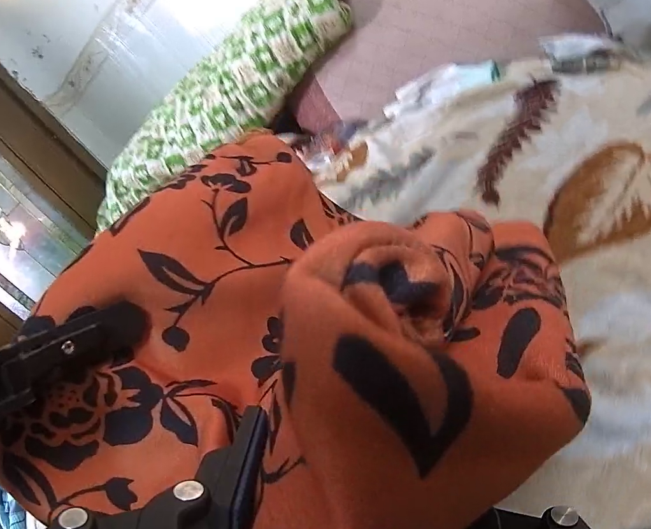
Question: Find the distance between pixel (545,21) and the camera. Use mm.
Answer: I'd say 381mm.

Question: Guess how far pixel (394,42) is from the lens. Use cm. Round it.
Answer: Depth: 50cm.

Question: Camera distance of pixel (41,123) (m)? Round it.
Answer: Roughly 1.02m from the viewpoint.

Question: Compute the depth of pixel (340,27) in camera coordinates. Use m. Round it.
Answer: Approximately 0.49m.

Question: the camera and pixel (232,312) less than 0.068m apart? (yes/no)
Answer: No

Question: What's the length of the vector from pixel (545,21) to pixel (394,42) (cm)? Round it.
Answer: 22cm

